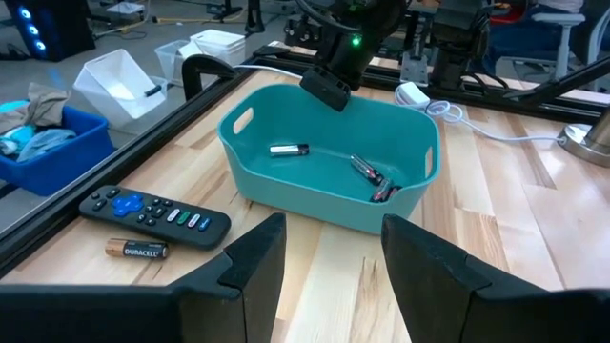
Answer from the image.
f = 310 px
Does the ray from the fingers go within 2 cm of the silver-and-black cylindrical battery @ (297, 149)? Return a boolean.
False

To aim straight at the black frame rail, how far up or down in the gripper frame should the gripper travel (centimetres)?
Down by 7.7 cm

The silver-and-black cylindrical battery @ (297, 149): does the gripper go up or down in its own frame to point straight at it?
Down

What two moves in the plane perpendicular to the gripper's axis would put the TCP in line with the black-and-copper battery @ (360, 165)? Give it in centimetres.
Right by 5.1 cm, then down by 5.9 cm

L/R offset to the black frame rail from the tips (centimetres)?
Left by 24.2 cm

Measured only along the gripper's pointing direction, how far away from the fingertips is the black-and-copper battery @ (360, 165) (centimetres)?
25.2 cm

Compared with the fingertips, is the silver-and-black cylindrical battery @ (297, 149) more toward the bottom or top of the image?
Top

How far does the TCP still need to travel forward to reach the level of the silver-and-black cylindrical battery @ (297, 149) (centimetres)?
27.6 cm

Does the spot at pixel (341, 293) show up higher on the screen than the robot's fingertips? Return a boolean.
False

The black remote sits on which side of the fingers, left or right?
Left

